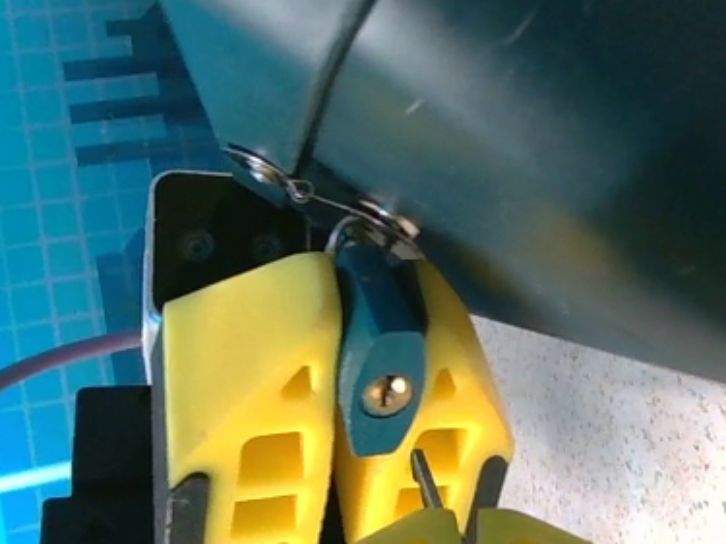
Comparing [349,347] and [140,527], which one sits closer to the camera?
[349,347]

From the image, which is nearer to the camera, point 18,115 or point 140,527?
point 140,527

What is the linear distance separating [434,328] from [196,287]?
0.330 ft

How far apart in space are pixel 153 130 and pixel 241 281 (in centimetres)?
69.0

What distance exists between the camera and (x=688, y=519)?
0.874ft

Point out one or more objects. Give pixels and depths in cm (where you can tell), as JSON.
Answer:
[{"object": "small bluish-grey padlock", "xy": [378, 349], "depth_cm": 10.9}, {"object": "dark tin box", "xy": [672, 51]}, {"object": "key", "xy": [428, 481], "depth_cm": 12.8}]

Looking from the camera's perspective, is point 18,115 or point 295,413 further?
point 18,115

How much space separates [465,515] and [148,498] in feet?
0.241

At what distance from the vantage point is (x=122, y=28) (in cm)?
78.6

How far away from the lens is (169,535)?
0.124 metres

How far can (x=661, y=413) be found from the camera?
0.906 ft

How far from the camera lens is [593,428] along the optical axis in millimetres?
346

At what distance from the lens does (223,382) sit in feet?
0.392

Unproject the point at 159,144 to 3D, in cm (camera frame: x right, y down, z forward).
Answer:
(-19.8, -12.6, 77.7)

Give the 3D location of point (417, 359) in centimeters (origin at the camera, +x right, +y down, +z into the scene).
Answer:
(0.8, 1.3, 11.2)

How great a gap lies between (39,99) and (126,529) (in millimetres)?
693

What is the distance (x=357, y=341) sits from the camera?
0.369ft

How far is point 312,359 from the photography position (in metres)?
0.115
